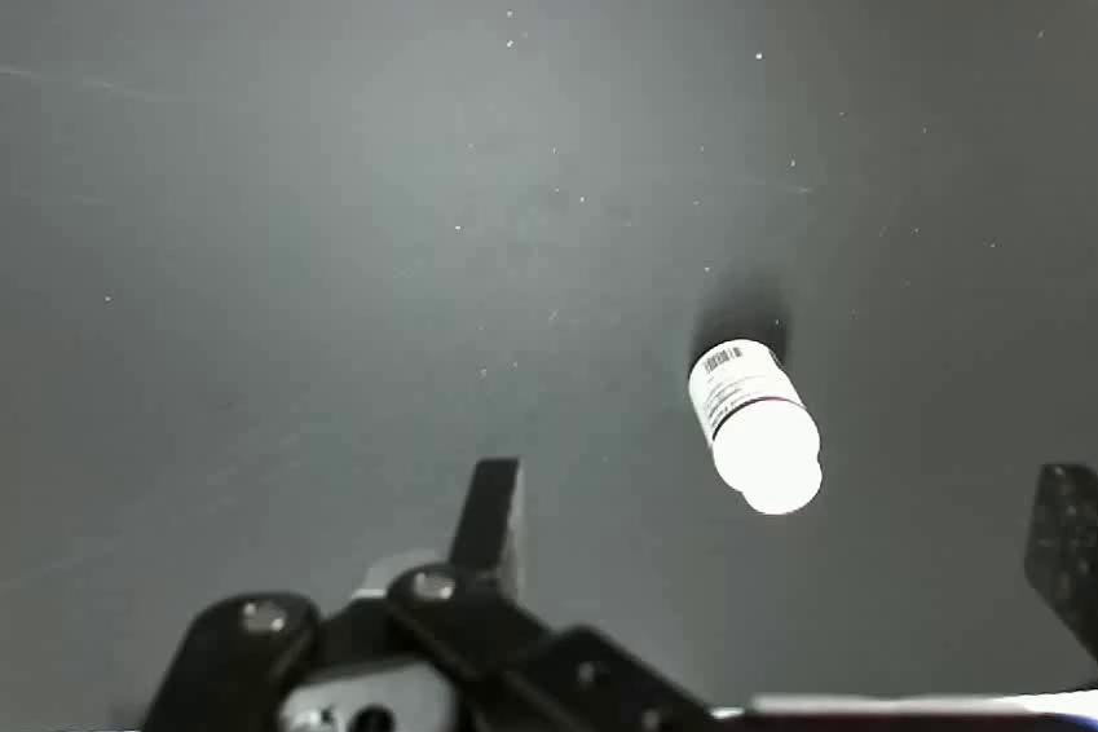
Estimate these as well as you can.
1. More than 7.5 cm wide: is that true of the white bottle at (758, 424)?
no
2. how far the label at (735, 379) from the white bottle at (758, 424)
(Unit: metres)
0.038 m
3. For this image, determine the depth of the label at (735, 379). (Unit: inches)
20.4 in
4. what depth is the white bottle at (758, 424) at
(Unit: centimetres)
49.0 cm
